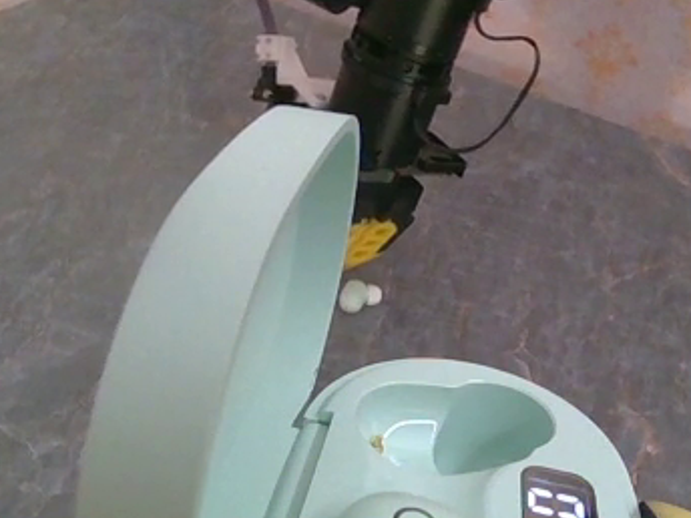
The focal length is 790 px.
A string stretched from pixel (569, 225) to the earbud at pixel (362, 296) would measure 178 millimetres.
The photo places the earbud at pixel (362, 296) at a depth of 472 millimetres.
When pixel (19, 87) and pixel (1, 318) are compared by distance to the camera, the closer is pixel (1, 318).
The real-world distance between pixel (83, 193) and pixel (294, 500) is approximately 494 millimetres.
Relative to the camera, pixel (657, 416) sits at a depth of 428 millimetres.
Taking depth into account, pixel (657, 416) and pixel (679, 480) are 43 millimetres apart.
Of pixel (83, 193) and pixel (679, 480), the camera is farther from pixel (83, 193).
